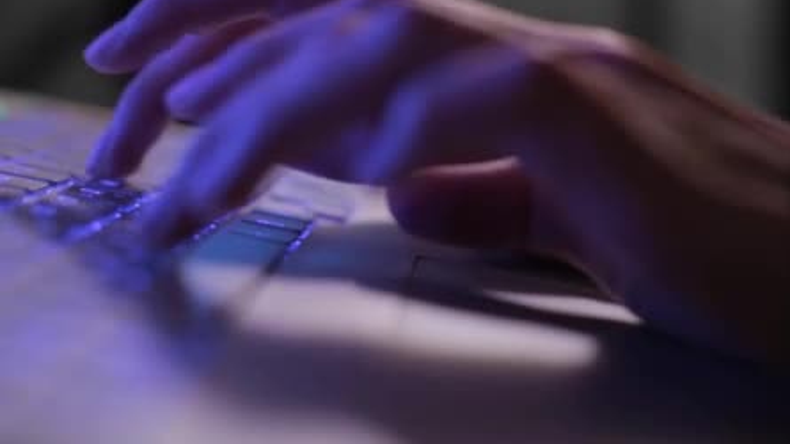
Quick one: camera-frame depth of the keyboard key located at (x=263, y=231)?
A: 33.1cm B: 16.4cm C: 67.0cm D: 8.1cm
A
